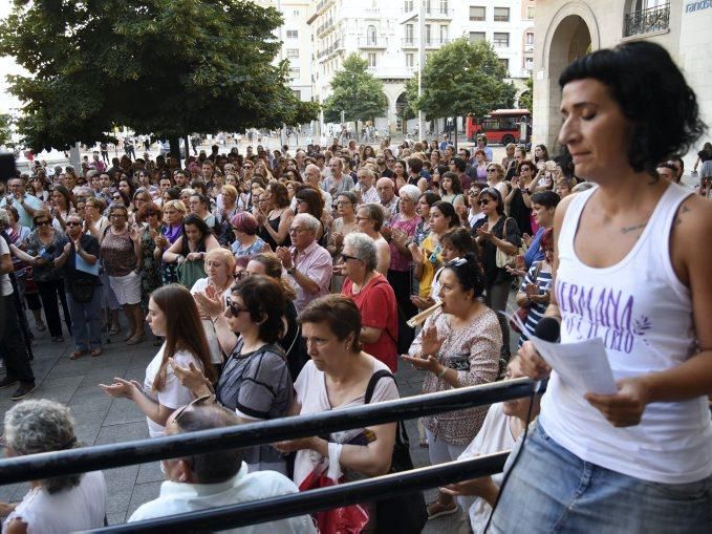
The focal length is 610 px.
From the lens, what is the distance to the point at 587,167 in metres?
1.52

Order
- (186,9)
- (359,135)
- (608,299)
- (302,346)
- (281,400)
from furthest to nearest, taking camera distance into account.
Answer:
(359,135) > (186,9) > (302,346) > (281,400) > (608,299)

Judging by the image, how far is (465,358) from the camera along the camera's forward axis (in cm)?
367

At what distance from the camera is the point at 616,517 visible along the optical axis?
144cm

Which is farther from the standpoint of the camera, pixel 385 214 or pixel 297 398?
pixel 385 214

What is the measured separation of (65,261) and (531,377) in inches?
285

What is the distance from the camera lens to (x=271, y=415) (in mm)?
3384

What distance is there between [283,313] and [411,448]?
1919 mm

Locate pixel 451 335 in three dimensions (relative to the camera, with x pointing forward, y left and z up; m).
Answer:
(3.82, -0.61, -0.43)

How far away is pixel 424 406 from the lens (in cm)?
169

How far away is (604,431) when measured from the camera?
1466mm

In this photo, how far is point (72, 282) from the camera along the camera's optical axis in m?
7.62

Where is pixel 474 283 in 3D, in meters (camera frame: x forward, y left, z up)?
(3.84, -0.76, -0.11)

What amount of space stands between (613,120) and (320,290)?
4.34 meters

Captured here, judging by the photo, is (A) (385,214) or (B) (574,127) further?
(A) (385,214)

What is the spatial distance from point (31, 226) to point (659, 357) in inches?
419

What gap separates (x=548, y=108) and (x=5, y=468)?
2605 cm

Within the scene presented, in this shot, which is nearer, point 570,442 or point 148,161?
point 570,442

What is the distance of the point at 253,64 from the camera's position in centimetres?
1883

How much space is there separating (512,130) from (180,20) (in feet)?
96.6

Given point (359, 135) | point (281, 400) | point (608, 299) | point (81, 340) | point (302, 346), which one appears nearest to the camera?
point (608, 299)

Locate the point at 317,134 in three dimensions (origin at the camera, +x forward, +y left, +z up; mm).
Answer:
(71834, 4547, 15587)

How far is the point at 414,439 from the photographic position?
5.20 meters
